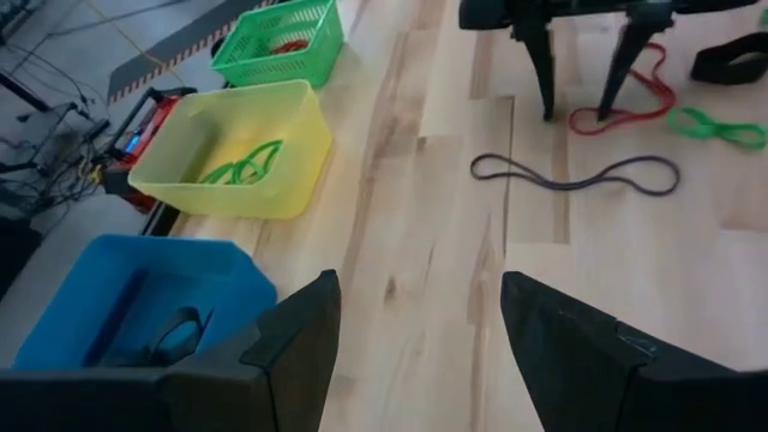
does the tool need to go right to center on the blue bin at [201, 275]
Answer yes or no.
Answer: no
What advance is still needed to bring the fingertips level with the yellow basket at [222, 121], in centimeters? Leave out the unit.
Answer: 37.4
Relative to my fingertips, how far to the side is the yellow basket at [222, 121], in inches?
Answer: left 8.2
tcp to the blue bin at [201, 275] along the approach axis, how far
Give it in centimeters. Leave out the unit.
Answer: 23.3
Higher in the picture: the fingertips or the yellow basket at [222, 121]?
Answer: the yellow basket at [222, 121]
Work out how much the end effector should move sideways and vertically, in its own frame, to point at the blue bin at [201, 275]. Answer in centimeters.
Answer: left 18.9, down 12.1
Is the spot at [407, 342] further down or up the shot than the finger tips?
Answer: down
